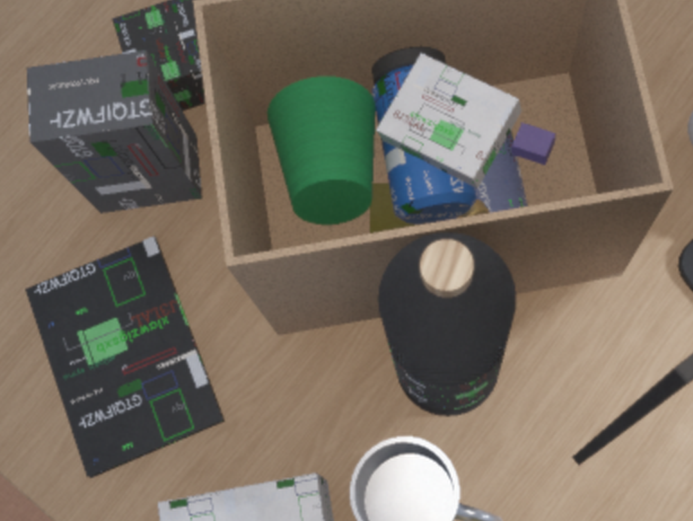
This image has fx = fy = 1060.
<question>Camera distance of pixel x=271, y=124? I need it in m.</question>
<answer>0.802 meters</answer>
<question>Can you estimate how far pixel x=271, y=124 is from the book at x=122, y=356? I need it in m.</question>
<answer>0.252 meters</answer>
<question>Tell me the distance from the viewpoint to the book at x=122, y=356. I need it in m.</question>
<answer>0.911 meters</answer>
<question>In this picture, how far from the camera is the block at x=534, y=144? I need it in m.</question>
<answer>0.856 meters</answer>
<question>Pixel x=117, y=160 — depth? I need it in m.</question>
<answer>0.851 meters</answer>
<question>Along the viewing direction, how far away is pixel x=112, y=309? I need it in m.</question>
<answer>0.924 meters</answer>
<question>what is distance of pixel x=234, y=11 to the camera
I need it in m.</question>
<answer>0.772 meters</answer>
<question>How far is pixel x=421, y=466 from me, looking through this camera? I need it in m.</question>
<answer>0.868 meters</answer>
